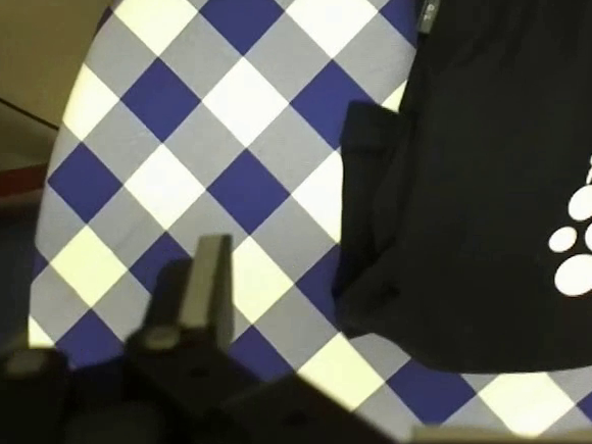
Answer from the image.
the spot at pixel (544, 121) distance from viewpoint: 422 mm
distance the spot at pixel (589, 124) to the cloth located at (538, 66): 43 mm
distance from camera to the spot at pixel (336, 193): 490 mm
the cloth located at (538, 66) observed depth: 418 mm
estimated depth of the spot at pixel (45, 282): 539 mm
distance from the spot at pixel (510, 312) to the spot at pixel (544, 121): 116 mm
